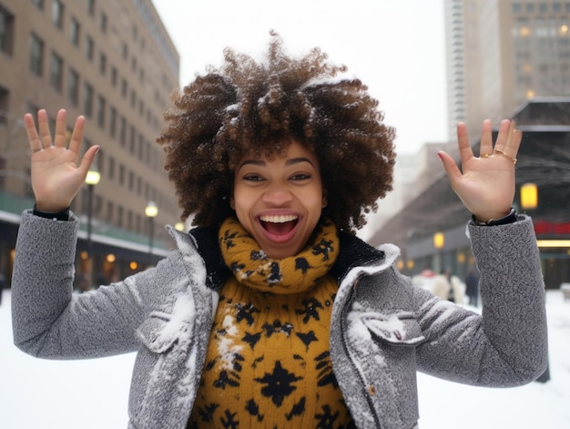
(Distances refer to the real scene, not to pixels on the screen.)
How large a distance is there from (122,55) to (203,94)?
4932cm

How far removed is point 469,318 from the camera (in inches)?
79.3

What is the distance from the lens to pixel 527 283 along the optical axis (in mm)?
1812

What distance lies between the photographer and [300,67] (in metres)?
2.36

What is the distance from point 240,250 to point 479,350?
96 cm

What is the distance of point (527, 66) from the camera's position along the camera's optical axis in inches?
2918

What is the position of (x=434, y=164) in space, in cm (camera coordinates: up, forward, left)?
(457, 4912, -1367)

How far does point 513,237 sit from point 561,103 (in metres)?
24.7

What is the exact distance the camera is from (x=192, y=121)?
8.11ft

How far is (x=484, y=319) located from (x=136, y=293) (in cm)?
131

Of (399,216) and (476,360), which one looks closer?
(476,360)

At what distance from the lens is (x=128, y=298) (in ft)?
6.88

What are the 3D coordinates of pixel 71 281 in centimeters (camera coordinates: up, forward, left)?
(-26, 206, 82)

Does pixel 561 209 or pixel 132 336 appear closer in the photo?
pixel 132 336

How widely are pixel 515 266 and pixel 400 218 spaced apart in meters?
60.4

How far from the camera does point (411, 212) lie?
56500mm

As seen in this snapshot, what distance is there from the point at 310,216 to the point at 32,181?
1067 millimetres

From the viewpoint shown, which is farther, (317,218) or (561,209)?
(561,209)

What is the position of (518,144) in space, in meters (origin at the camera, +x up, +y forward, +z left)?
(0.25, 1.93, -0.84)

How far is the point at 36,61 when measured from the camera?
31328 mm

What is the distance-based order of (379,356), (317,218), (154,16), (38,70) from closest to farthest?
1. (379,356)
2. (317,218)
3. (38,70)
4. (154,16)

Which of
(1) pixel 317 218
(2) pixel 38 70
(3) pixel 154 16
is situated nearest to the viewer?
(1) pixel 317 218

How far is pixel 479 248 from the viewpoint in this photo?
6.09ft
